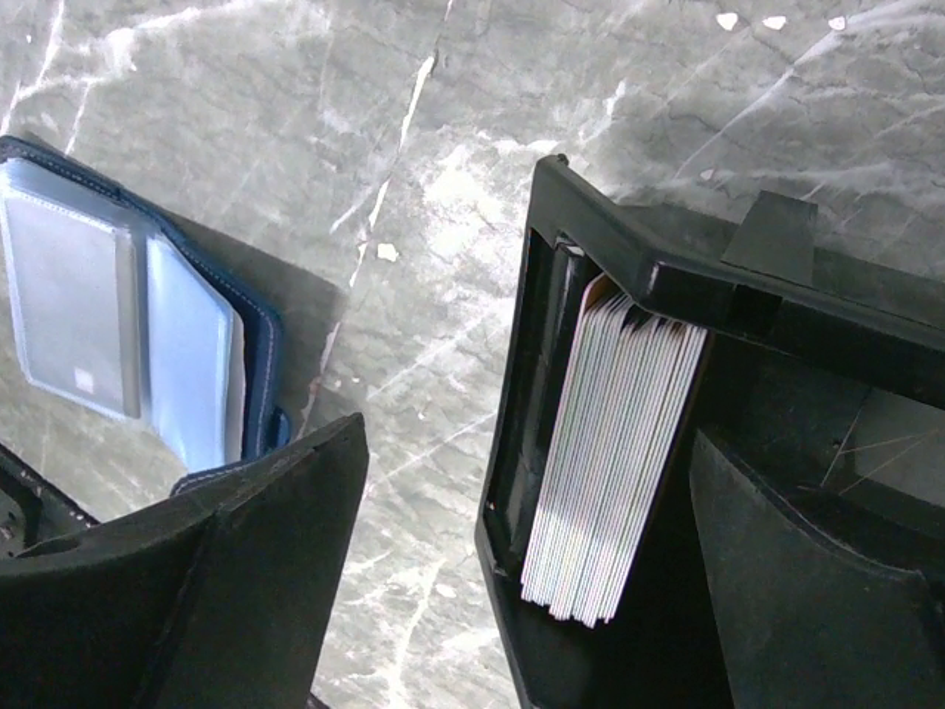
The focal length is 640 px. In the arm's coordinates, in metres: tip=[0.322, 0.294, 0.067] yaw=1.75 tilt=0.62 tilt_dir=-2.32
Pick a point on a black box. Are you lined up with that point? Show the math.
Black box: pixel (650, 251)
Going straight down, the gripper lands at: (532, 423)
Error right in the picture: about 0.033 m
Error up in the picture: about 0.050 m
Picture right, in the arm's axes = (cos(yaw), sin(yaw)) = (cos(1.75), sin(1.75)) = (-0.178, 0.984)
Picture up, in the arm's axes = (-sin(yaw), cos(yaw)) = (-0.984, -0.178)
Move = error right * picture right + error up * picture up = 0.033 * (-0.178, 0.984) + 0.050 * (-0.984, -0.178) = (-0.055, 0.024) m
Target = tip + move = (0.322, 0.294) + (-0.055, 0.024) = (0.267, 0.318) m
Length of the move = sqrt((-0.055)^2 + 0.024^2) = 0.060 m
Lined up (within 0.02 m)? 0.060 >= 0.02, so no
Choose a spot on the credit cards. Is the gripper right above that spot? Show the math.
Credit cards: pixel (620, 458)
Going straight down, the gripper lands at: (532, 423)
Error right in the picture: about 0.024 m
Error up in the picture: about 0.000 m
Picture right, in the arm's axes = (cos(yaw), sin(yaw)) = (cos(1.75), sin(1.75)) = (-0.178, 0.984)
Picture up, in the arm's axes = (-sin(yaw), cos(yaw)) = (-0.984, -0.178)
Move = error right * picture right + error up * picture up = 0.024 * (-0.178, 0.984) + 0.000 * (-0.984, -0.178) = (-0.004, 0.024) m
Target = tip + move = (0.322, 0.294) + (-0.004, 0.024) = (0.318, 0.318) m
Length of the move = sqrt((-0.004)^2 + 0.024^2) = 0.024 m
Lined up (within 0.02 m)? 0.024 >= 0.02, so no
